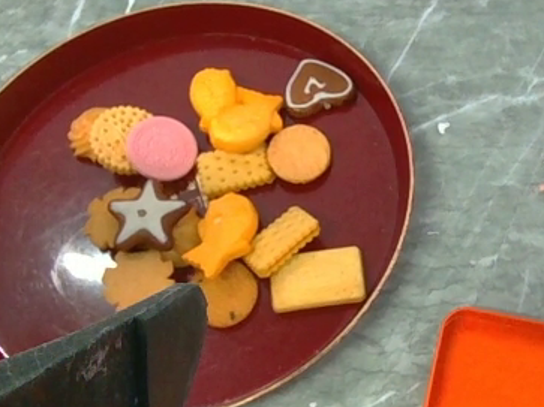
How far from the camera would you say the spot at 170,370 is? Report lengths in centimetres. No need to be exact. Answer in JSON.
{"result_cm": 14}
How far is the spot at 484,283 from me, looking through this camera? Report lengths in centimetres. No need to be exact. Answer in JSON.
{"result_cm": 38}
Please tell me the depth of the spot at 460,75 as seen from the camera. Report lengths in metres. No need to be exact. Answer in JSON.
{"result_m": 0.46}
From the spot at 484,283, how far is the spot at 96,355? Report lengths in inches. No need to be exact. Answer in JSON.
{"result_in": 12}
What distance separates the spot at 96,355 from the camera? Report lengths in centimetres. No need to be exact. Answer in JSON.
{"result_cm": 11}
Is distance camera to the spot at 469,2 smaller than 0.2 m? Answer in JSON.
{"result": false}
